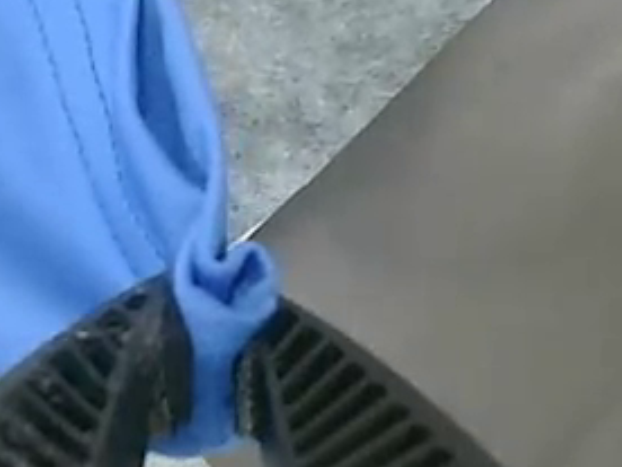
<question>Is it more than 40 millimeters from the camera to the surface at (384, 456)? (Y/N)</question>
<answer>Y.</answer>
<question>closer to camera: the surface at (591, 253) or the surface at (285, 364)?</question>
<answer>The closer one is the surface at (285, 364).</answer>
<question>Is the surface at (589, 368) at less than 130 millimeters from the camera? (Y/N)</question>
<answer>N.</answer>
